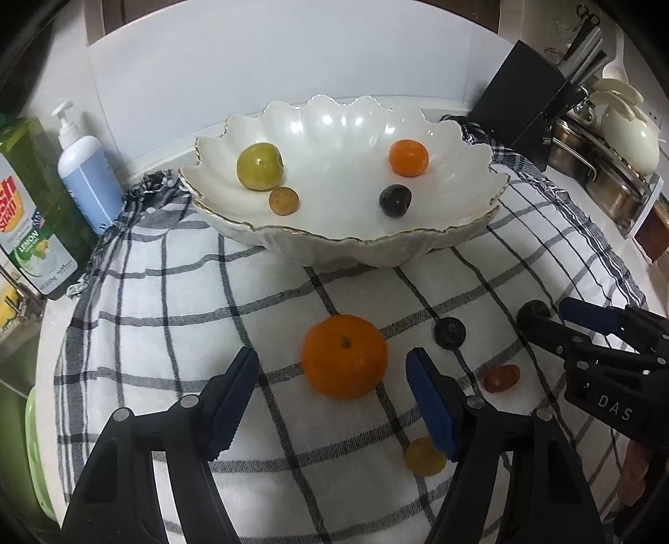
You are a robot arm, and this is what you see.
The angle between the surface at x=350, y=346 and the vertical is 79°.
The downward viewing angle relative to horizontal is 52°.
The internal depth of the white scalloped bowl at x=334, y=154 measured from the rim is 63 mm.
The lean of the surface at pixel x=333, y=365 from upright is 60°.
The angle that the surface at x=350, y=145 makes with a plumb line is 63°.
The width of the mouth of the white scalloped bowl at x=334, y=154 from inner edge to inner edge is 274 mm.
